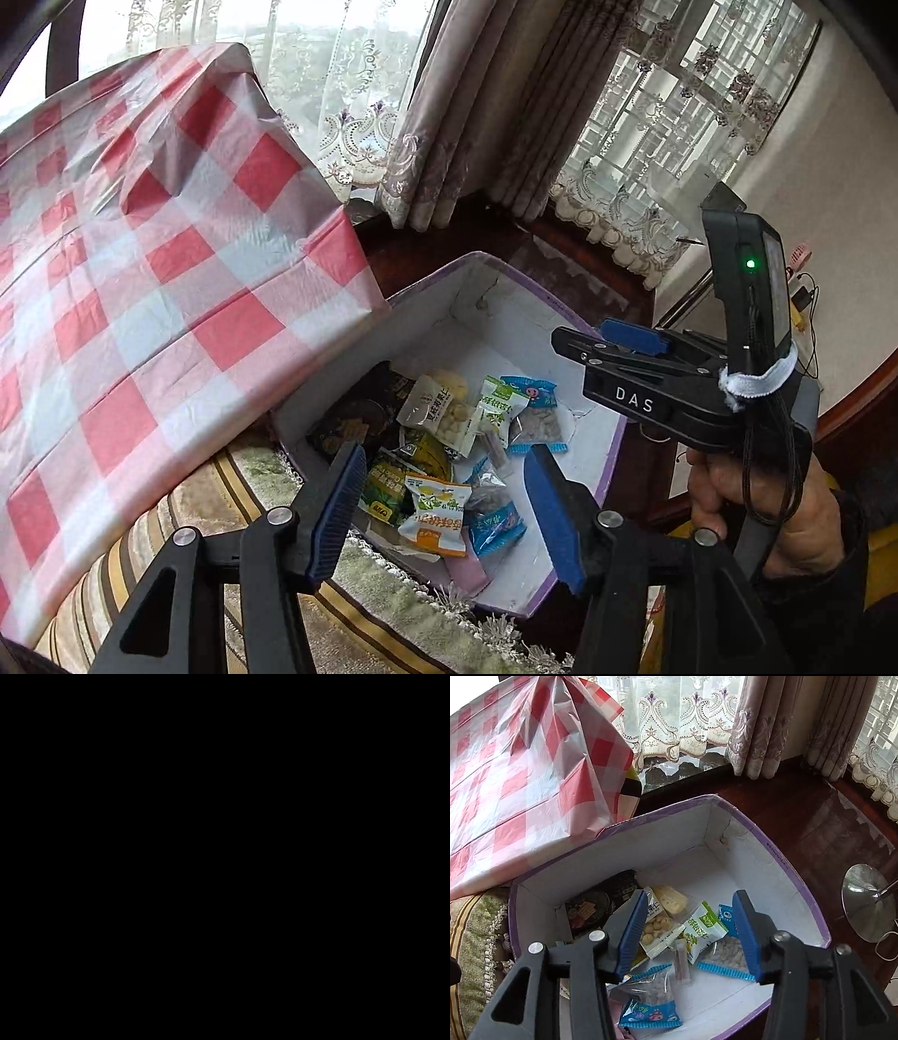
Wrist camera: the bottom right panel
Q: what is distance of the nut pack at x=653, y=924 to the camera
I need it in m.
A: I'd estimate 0.281 meters.
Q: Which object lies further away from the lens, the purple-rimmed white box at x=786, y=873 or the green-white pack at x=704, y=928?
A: My answer is the green-white pack.
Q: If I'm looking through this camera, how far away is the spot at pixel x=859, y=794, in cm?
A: Depth: 106.5 centimeters.
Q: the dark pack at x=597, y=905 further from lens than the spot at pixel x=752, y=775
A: Nope
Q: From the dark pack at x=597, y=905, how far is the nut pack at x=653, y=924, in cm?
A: Somewhere around 8.7 centimeters.
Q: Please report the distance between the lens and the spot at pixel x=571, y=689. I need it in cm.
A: The camera is 25.4 centimeters from the spot at pixel x=571, y=689.
